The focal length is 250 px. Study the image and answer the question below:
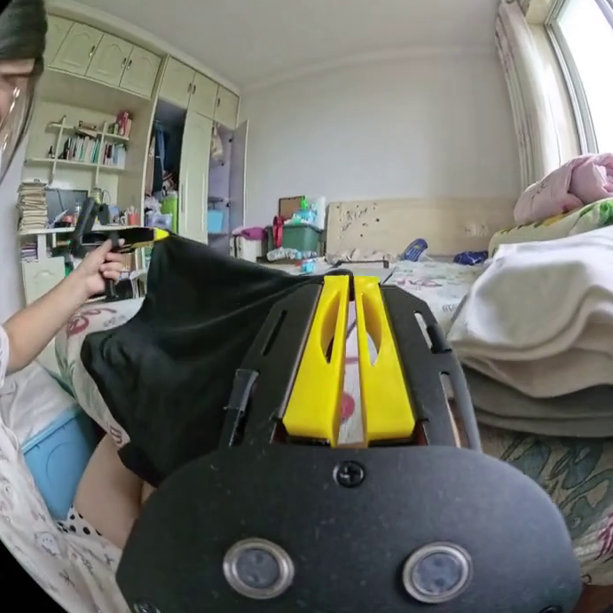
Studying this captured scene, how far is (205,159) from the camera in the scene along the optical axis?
2943 mm

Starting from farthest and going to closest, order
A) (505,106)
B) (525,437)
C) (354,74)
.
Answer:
(354,74), (505,106), (525,437)

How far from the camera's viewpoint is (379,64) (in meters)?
2.143

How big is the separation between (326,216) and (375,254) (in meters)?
0.892

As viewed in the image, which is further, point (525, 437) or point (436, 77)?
point (436, 77)

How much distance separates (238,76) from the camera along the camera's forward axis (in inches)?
107.36

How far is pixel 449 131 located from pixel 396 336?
3144mm

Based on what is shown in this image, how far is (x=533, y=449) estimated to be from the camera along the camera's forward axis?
17.3cm

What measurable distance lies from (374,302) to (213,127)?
402.2 centimetres

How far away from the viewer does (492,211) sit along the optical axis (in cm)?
204.7

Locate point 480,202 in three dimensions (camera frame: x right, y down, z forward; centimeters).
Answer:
(184.2, -110.2, 208.9)

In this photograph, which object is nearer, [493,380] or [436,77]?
[493,380]

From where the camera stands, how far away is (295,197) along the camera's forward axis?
3004mm

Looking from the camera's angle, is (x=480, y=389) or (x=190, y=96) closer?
(x=480, y=389)

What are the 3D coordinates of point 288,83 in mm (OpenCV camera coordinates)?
(-416, -3159, 2736)

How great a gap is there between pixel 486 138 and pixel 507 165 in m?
0.389

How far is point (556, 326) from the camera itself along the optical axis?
0.154 metres

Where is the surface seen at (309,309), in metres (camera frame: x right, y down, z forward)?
(0.001, 0.001, 0.098)

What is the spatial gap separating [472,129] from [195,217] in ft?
11.677

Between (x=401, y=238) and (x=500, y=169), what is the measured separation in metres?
1.410

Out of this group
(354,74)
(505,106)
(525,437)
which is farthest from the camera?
(354,74)

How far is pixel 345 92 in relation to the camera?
8.000 feet

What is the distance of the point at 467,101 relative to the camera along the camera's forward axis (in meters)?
1.812
